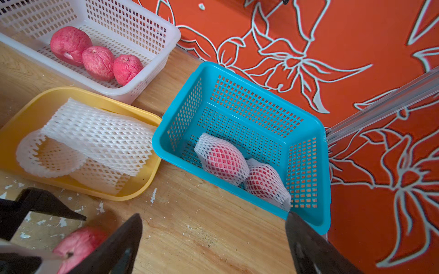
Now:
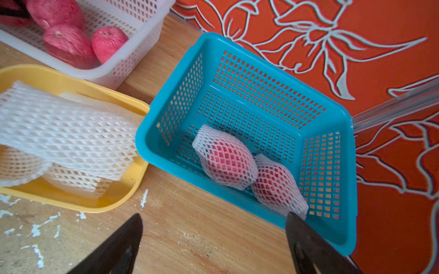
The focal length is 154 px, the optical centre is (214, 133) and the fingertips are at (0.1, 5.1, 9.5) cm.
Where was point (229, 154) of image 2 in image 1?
[224, 155]
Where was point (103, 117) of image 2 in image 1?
[127, 124]
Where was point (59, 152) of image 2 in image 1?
[96, 149]
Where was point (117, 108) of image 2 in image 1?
[134, 119]
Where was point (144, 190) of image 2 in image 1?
[153, 189]
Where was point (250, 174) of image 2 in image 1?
[242, 171]
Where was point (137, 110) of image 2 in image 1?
[149, 121]
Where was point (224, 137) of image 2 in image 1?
[221, 142]
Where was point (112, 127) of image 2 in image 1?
[134, 131]
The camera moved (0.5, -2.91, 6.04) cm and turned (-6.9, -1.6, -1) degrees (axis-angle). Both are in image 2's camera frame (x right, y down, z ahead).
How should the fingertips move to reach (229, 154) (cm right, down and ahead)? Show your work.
Same point in image 1: (224, 155)
Lens distortion: small, but non-square pixels can throw off triangulation
Depth ~ 25.3 cm
Right of the camera ~ 2.4 cm
Down from the camera ~ 3.2 cm
From the fingertips = (right, down, depth) - fingertips = (2.4, 3.2, 25.3) - (0.1, 5.1, 9.5) = (2.3, -1.9, 15.8) cm
Would the fingertips close on that exact spot? no
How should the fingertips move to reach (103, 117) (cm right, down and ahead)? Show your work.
Same point in image 1: (127, 124)
Lens distortion: small
Corrected for the turn = (127, 124) rotated by (6.9, 1.6, 1) degrees = (132, 104)
Parallax in x = 132 - 103 = 29 px
Pixels from centre = 132 - 214 = -82 px
Depth = (focal length * move right - pixels from centre * move ahead) / parallax = (154 * 0.5 - (-82) * 6.04) / 29 = (77 - (-495.28)) / 29 = 572.28 / 29 = 19.7 cm
Right of the camera ~ -14.3 cm
Down from the camera ~ -1.9 cm
From the fingertips = (right, down, depth) - fingertips = (-14.3, -1.9, 19.7) - (0.1, 5.1, 9.5) = (-14.4, -7.0, 10.2) cm
Would the fingertips close on that exact spot? no
